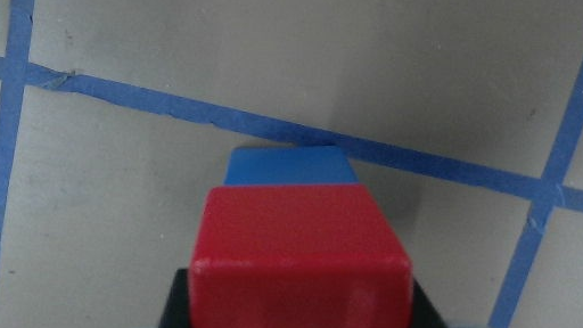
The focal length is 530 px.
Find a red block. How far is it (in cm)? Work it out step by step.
Location: (301, 284)
Edges: (189, 281), (411, 281)
Span in the image = 411 − 189 = 222 px
Real span ≈ 5.0 cm
Distance from the camera = focal length × real span / span in the image = 530 × 5.0 / 222 = 11.9 cm
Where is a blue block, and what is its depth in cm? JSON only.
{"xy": [290, 161], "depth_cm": 20.9}
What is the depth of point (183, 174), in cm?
23.3
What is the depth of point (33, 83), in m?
0.23
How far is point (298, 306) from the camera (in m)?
0.12
